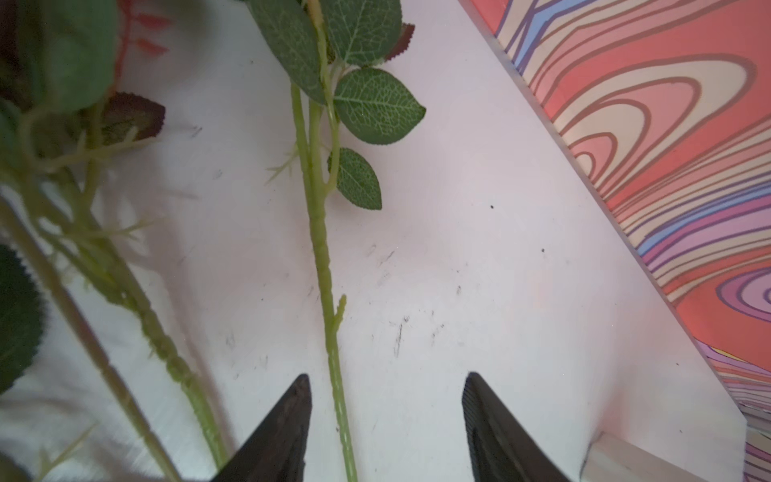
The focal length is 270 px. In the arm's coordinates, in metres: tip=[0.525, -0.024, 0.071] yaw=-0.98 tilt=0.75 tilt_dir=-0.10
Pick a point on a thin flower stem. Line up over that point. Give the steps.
Thin flower stem: pixel (68, 307)
Where the gripper would land: (336, 349)
Gap right in the picture: about -0.097 m
Gap up in the picture: about 0.028 m
Picture right, in the arm's axes = (cos(yaw), sin(yaw)) = (cos(-0.98), sin(-0.98)) = (0.557, -0.830)
Picture up, in the arm's axes = (-sin(yaw), cos(yaw)) = (0.830, 0.557)
Move = gap right * picture right + gap up * picture up = -0.097 * (0.557, -0.830) + 0.028 * (0.830, 0.557) = (-0.031, 0.096) m
Goal = tip + move = (0.525, -0.024) + (-0.031, 0.096) = (0.494, 0.072) m
Distance to move = sqrt((-0.031)^2 + 0.096^2) = 0.101 m
Lined up before the move (within 0.02 m)? 0.101 >= 0.02, so no
